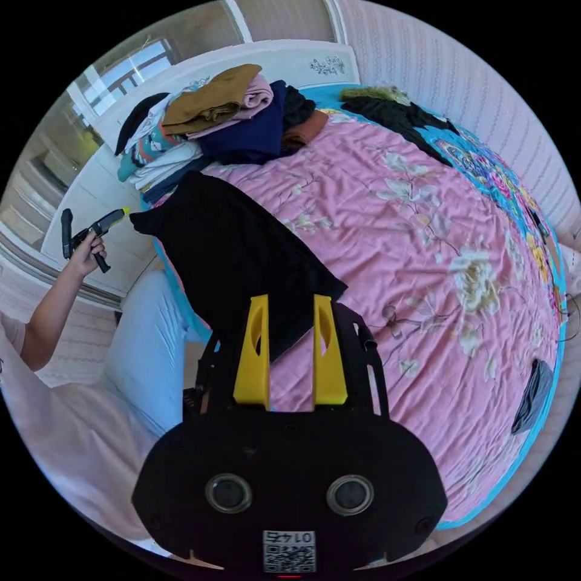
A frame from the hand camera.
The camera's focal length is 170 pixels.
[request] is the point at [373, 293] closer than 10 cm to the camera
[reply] No.
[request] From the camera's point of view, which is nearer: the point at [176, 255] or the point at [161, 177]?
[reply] The point at [176, 255].
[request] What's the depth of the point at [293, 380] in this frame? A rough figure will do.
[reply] 27 cm.
